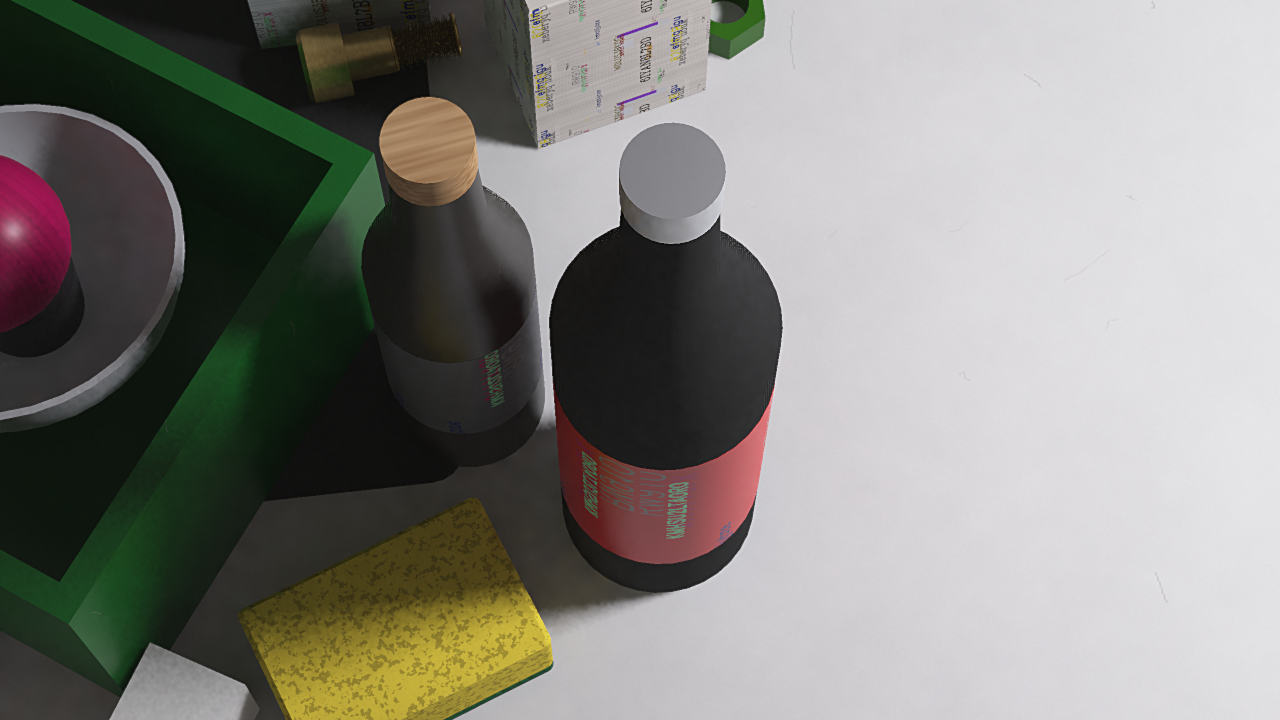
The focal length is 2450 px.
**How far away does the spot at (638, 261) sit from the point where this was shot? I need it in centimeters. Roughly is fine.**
72 centimeters

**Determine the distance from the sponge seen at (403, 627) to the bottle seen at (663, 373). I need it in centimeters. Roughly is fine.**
20 centimeters

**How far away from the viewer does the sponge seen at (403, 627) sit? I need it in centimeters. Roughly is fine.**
91 centimeters

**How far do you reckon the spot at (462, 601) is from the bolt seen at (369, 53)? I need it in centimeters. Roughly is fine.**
24 centimeters

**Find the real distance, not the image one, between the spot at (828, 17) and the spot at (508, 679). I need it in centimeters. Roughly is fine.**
32 centimeters

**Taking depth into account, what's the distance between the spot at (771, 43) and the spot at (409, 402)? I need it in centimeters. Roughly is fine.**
24 centimeters

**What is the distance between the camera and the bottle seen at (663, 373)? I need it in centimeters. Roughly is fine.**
76 centimeters

